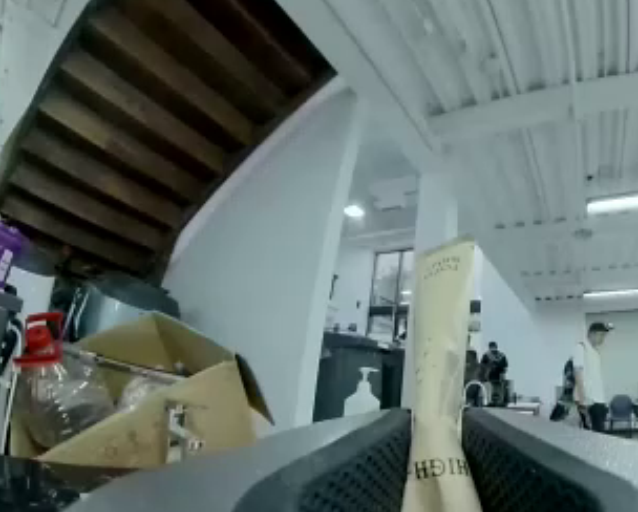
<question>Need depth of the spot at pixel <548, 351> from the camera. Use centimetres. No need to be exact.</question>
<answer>500</answer>
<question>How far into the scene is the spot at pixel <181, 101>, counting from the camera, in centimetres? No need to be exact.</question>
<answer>188</answer>
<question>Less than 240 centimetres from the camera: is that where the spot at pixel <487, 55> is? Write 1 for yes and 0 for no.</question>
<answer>1</answer>
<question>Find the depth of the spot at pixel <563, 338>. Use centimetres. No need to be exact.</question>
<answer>489</answer>
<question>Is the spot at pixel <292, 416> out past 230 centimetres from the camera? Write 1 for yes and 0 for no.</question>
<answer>0</answer>
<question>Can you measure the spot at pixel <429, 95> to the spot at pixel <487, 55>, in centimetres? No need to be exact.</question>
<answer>52</answer>
